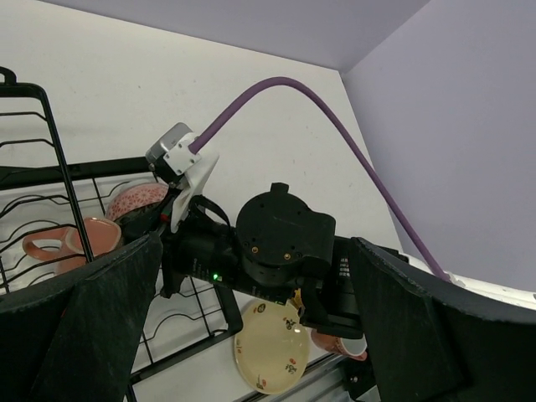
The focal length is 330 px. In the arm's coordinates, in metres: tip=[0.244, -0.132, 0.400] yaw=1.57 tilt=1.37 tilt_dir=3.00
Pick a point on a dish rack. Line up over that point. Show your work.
Dish rack: pixel (47, 197)
Spot straight below the gripper: (105, 317)
Error right in the image: about -0.107 m
Error up in the image: about 0.146 m
Image right, in the arm's axes = (cos(yaw), sin(yaw)) = (cos(1.57), sin(1.57)) = (0.001, 1.000)
Image up, in the arm's axes = (-sin(yaw), cos(yaw)) = (-1.000, 0.001)
Move = error right * image right + error up * image up = -0.107 * (0.001, 1.000) + 0.146 * (-1.000, 0.001) = (-0.146, -0.107) m
Goal = tip + move = (0.244, -0.132) + (-0.146, -0.107) = (0.098, -0.239) m
Distance to move = sqrt((-0.146)^2 + (-0.107)^2) = 0.181 m
Lined up before the move (within 0.02 m)? 0.181 >= 0.02, so no
